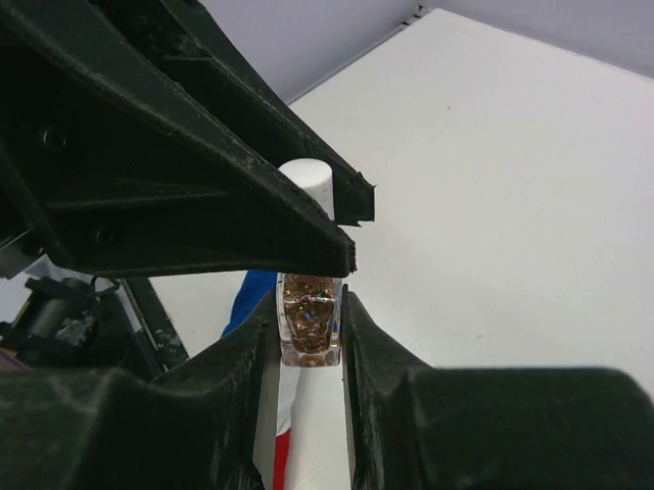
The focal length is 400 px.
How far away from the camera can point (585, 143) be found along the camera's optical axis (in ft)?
1.683

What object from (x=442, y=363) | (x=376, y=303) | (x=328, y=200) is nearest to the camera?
(x=328, y=200)

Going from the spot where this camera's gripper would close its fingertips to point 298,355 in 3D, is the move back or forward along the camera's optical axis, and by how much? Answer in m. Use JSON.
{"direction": "back", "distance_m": 0.022}

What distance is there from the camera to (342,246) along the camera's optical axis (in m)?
0.103

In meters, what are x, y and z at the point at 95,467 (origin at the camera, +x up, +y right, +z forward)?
(-0.019, -0.020, 0.034)

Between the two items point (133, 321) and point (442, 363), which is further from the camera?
point (133, 321)

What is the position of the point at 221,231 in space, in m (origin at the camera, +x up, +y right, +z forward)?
(0.004, -0.028, 0.105)

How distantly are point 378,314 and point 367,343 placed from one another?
1.194 ft

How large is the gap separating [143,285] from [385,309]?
34.4 cm

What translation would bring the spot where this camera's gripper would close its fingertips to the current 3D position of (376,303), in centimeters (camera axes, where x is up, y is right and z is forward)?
(-4.5, 6.0, 31.1)

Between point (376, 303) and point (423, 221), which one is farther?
point (423, 221)

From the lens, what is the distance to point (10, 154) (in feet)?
0.292

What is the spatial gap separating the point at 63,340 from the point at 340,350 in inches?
15.03

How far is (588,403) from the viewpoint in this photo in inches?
1.26

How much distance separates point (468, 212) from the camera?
49.7cm

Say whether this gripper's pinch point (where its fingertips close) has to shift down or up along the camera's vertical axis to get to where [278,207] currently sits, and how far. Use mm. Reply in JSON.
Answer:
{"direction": "up", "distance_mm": 29}

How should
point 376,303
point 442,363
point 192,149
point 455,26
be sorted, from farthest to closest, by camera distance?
point 455,26 > point 376,303 > point 442,363 > point 192,149

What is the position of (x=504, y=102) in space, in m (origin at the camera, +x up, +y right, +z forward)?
(0.213, 0.257, 0.586)

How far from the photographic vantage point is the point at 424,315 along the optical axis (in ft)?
1.439

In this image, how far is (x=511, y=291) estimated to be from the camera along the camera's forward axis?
16.92 inches

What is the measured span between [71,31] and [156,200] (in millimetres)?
39

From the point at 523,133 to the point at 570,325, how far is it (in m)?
0.279

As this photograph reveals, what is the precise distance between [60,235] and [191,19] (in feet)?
0.225

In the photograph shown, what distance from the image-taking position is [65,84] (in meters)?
0.085

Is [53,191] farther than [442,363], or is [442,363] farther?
[442,363]

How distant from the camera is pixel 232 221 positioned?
0.102 m

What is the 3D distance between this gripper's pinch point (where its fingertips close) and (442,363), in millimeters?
301
